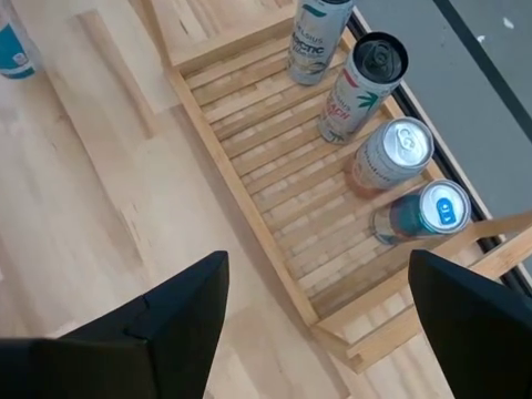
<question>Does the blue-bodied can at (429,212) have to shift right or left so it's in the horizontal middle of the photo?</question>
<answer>Left.</answer>
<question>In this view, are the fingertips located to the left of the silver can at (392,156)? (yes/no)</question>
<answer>Yes.</answer>
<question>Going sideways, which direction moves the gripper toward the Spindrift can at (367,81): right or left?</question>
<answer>Right.</answer>
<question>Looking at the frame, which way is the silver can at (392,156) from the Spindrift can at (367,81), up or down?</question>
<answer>Down.</answer>
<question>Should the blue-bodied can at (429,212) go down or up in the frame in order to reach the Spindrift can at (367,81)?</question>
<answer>Up.</answer>
